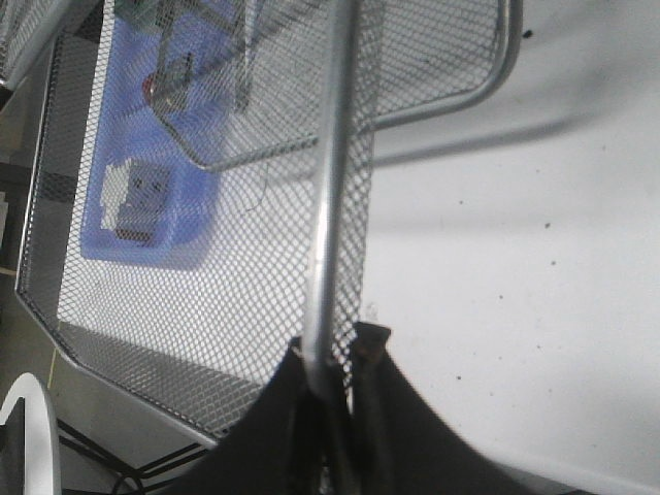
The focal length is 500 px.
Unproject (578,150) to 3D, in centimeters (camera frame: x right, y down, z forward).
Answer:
(8.0, -2.9, 16.7)

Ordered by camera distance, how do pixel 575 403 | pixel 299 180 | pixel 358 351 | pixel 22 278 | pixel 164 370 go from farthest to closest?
pixel 22 278 → pixel 299 180 → pixel 164 370 → pixel 575 403 → pixel 358 351

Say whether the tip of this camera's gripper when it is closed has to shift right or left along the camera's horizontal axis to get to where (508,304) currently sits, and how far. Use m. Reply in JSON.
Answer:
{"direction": "right", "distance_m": 0.062}

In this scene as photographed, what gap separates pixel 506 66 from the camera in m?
0.181

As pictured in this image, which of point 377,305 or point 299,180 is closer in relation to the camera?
point 377,305

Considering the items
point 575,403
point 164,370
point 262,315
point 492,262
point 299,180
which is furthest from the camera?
point 262,315

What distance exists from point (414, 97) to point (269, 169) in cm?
8.8

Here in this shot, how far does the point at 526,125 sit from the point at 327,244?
0.113 meters

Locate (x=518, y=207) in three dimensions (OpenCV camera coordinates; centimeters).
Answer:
(6.6, -1.0, 18.1)

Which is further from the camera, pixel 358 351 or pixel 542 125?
pixel 542 125

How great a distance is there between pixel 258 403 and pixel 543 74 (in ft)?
0.504

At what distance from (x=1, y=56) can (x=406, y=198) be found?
23.6 centimetres

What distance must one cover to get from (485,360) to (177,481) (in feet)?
0.466

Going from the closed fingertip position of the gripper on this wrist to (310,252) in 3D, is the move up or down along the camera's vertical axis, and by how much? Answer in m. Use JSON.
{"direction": "up", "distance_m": 0.029}

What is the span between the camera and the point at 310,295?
0.331ft

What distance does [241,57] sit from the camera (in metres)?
0.298

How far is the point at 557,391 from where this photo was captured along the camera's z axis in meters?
0.165

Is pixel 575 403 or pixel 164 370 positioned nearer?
pixel 575 403

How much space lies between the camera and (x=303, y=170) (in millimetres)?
248

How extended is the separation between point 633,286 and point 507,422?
0.063 meters

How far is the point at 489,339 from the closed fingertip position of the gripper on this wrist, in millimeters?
87

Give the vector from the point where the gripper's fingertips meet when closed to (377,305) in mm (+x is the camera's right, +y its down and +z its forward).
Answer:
(19, -1, 109)

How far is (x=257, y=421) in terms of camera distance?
0.080 meters

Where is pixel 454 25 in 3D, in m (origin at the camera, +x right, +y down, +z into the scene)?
(0.051, -0.089, 0.215)

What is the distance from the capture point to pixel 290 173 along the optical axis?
25.7cm

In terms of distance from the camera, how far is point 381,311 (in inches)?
8.82

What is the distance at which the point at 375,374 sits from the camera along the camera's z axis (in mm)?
92
